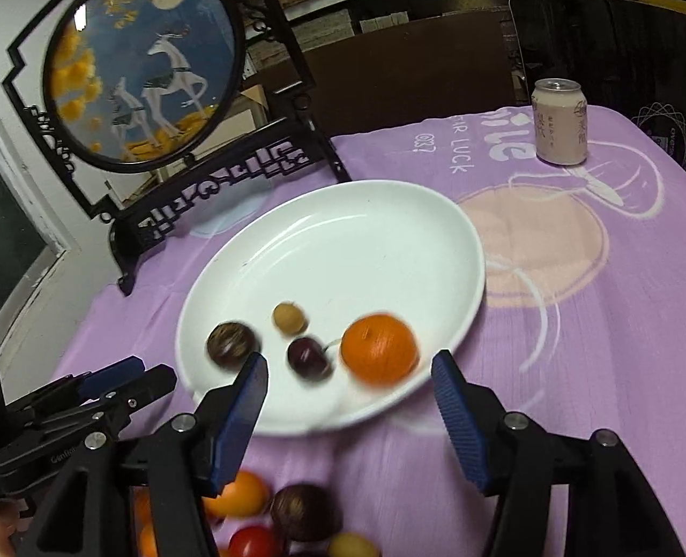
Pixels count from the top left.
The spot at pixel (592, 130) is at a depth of 31 centimetres.
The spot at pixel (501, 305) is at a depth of 21 centimetres.
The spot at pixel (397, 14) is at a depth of 78 centimetres.
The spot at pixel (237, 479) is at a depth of 16 centimetres.
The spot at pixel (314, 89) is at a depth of 99 centimetres.
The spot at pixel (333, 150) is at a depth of 41 centimetres.
